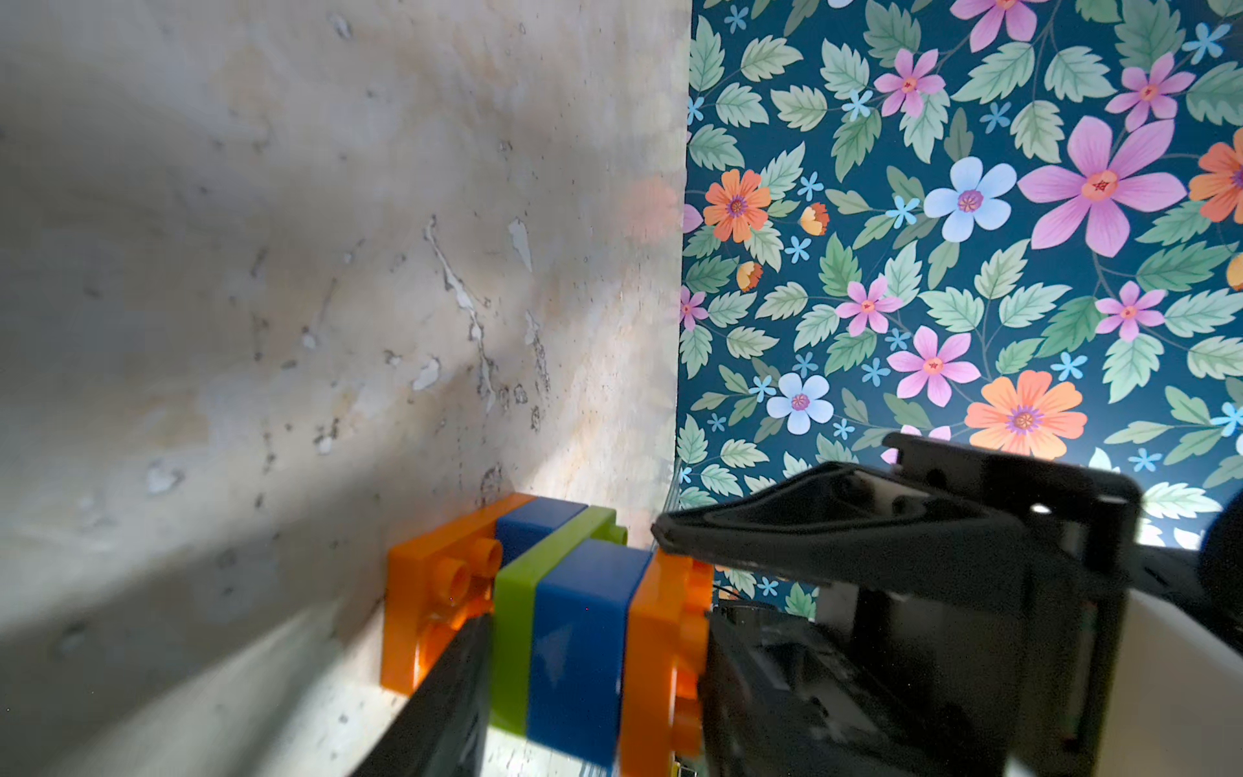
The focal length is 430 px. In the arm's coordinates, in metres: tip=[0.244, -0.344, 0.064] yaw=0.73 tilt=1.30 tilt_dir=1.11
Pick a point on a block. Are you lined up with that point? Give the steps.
Block: pixel (584, 592)
Where the gripper would land, going straight down: (464, 611)
Gap right in the image: about -0.008 m, ignoring height (the point only appears right of the landing spot because of the viewpoint)
Gap up in the image: about 0.014 m
Image right, in the arm's axes = (cos(yaw), sin(yaw)) = (cos(0.73), sin(0.73)) = (0.745, 0.667)
Image up, in the arm's axes = (-sin(yaw), cos(yaw)) = (-0.667, 0.745)
Move = gap right * image right + gap up * image up = -0.008 * (0.745, 0.667) + 0.014 * (-0.667, 0.745) = (-0.015, 0.005) m
New position = tip + move = (0.244, -0.344) + (-0.015, 0.005) = (0.229, -0.339) m
Distance to move = sqrt((-0.015)^2 + 0.005^2) = 0.016 m
Lined up (within 0.02 m)? 0.016 < 0.02, so yes
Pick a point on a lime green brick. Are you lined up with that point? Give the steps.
Lime green brick: pixel (593, 524)
Where the gripper would land, going straight down: (464, 611)
Gap right in the image: about 0.031 m
Gap up in the image: about 0.012 m
Image right, in the arm's axes = (cos(yaw), sin(yaw)) = (cos(0.73), sin(0.73)) = (0.745, 0.667)
Image up, in the arm's axes = (-sin(yaw), cos(yaw)) = (-0.667, 0.745)
Move = gap right * image right + gap up * image up = 0.031 * (0.745, 0.667) + 0.012 * (-0.667, 0.745) = (0.015, 0.030) m
New position = tip + move = (0.244, -0.344) + (0.015, 0.030) = (0.259, -0.314) m
Distance to move = sqrt(0.015^2 + 0.030^2) = 0.034 m
Lined up (within 0.02 m)? 0.034 >= 0.02, so no
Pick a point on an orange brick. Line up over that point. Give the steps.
Orange brick: pixel (667, 629)
Where the gripper would land, going straight down: (464, 611)
Gap right in the image: about -0.009 m, ignoring height (the point only appears right of the landing spot because of the viewpoint)
Gap up in the image: about 0.011 m, ignoring height (the point only appears below the landing spot because of the viewpoint)
Image right, in the arm's axes = (cos(yaw), sin(yaw)) = (cos(0.73), sin(0.73)) = (0.745, 0.667)
Image up, in the arm's axes = (-sin(yaw), cos(yaw)) = (-0.667, 0.745)
Move = gap right * image right + gap up * image up = -0.009 * (0.745, 0.667) + 0.011 * (-0.667, 0.745) = (-0.014, 0.002) m
New position = tip + move = (0.244, -0.344) + (-0.014, 0.002) = (0.230, -0.342) m
Distance to move = sqrt((-0.014)^2 + 0.002^2) = 0.014 m
Lined up before moving (within 0.02 m)? 0.014 < 0.02, so yes
